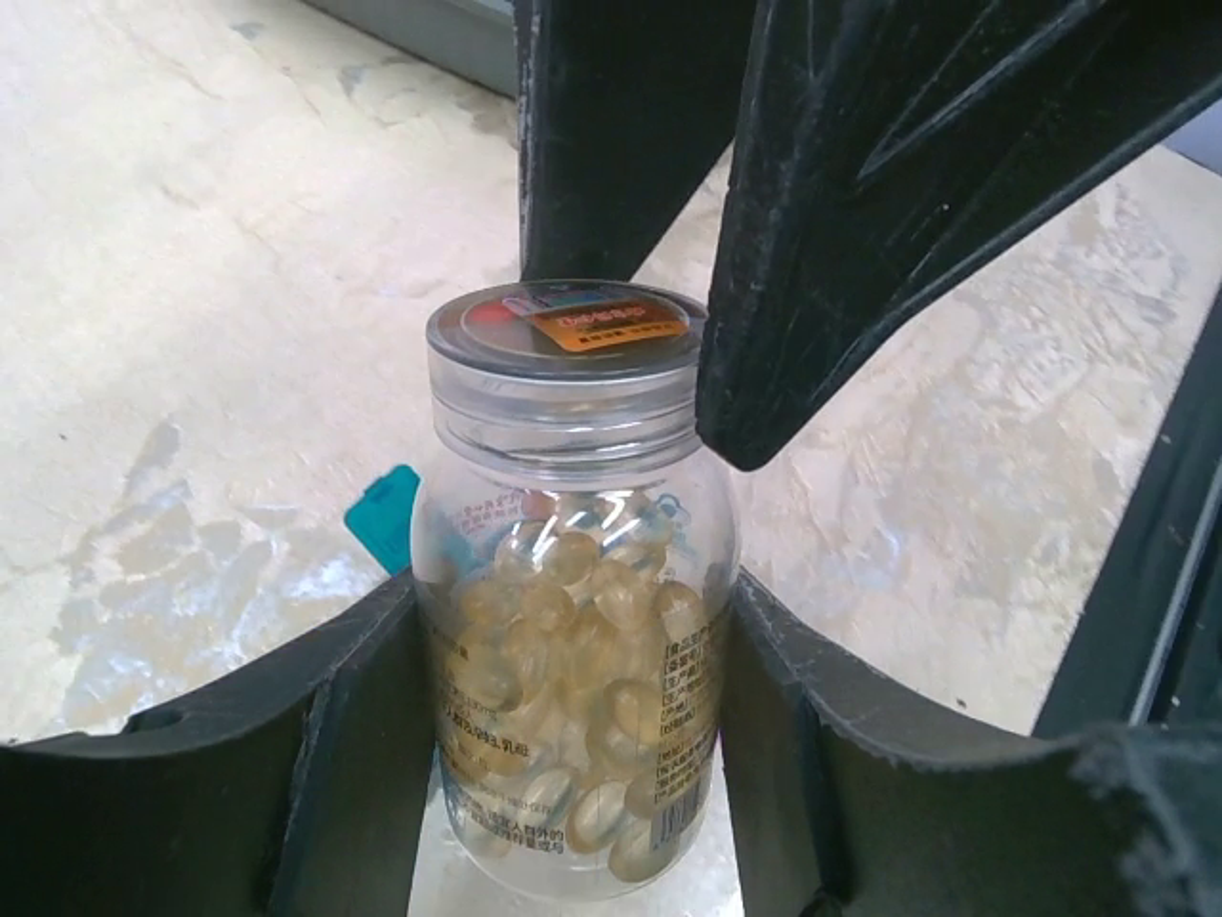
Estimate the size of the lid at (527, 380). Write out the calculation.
Physical span: about 3.2 cm
Edges: (430, 380), (695, 380)
Span in the image = 695 - 430 = 265 px
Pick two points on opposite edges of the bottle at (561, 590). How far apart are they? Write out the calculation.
Physical span: about 4.5 cm
Edges: (419, 590), (728, 590)
Span in the image = 728 - 419 = 309 px
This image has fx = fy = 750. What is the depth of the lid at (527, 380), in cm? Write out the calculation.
Distance = focal length * physical span / span in the image = 750 * 3.2 / 265 = 9.1 cm
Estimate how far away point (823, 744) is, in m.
0.074
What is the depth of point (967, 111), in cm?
6.9
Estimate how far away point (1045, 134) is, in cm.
7.1
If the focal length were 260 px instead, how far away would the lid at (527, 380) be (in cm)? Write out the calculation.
Distance = focal length * physical span / span in the image = 260 * 3.2 / 265 = 3.1 cm
